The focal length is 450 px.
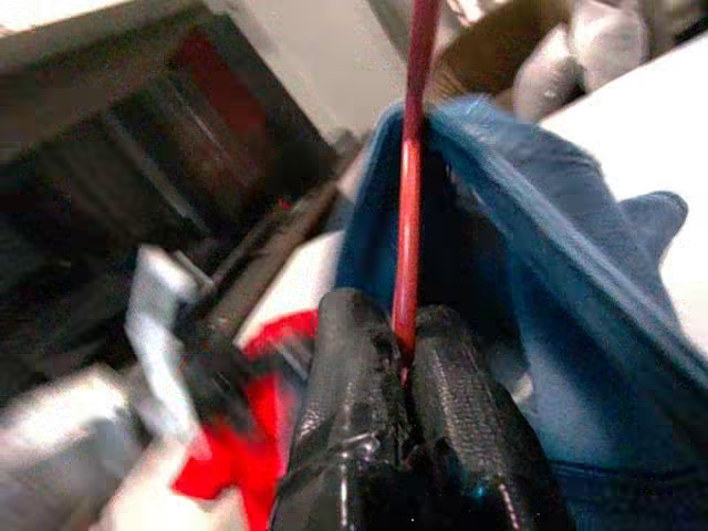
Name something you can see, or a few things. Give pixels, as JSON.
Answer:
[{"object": "thin red hanger", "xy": [412, 166]}]

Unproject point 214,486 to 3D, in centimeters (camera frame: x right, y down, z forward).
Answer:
(-12.4, 19.9, 39.7)

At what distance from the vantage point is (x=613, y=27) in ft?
3.246

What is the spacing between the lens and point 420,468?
0.060 metres

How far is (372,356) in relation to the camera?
6.6 centimetres

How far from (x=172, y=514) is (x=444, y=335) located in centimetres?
48.5

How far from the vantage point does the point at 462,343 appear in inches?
2.88

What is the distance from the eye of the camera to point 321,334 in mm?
75

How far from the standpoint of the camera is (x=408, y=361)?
7.4cm

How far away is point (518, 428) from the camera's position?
0.060 metres

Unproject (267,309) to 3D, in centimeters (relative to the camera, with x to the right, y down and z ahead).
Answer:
(-13.6, 7.3, 70.4)

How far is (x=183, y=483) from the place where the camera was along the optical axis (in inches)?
17.11

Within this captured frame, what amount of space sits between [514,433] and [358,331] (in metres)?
0.027
